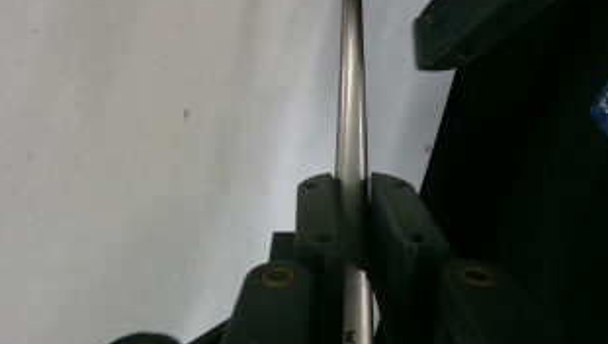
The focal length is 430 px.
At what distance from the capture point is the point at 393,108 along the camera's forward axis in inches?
6.67

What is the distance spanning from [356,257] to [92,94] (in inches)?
4.67

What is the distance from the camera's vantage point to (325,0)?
168 mm

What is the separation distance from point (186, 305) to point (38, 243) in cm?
5.7

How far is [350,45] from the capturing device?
0.099 metres

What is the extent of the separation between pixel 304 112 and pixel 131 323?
3.98 inches

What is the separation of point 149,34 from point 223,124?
0.141 ft

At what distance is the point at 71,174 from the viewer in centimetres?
15.5

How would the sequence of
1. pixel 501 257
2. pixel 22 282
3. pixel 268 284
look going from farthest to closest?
pixel 501 257
pixel 22 282
pixel 268 284

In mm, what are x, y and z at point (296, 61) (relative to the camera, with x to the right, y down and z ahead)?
(-3, -43, 166)

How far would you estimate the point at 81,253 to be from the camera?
155 mm

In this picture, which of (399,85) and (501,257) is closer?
(399,85)

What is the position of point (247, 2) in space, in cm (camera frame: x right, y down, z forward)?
(-2.2, -6.5, 16.5)

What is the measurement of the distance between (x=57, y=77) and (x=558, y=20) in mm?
239

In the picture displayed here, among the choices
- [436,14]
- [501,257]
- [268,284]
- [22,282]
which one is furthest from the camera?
[501,257]

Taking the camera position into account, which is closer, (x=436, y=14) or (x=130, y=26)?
(x=436, y=14)

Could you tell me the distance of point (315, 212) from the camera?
8.4 cm

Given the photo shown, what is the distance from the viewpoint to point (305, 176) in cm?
16.5

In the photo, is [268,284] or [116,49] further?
[116,49]

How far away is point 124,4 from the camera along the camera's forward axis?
0.524 feet

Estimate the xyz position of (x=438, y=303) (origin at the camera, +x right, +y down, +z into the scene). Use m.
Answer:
(0.022, 0.022, 0.068)

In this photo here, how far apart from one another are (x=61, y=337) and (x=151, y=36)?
0.114 m

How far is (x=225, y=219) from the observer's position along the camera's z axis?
160mm
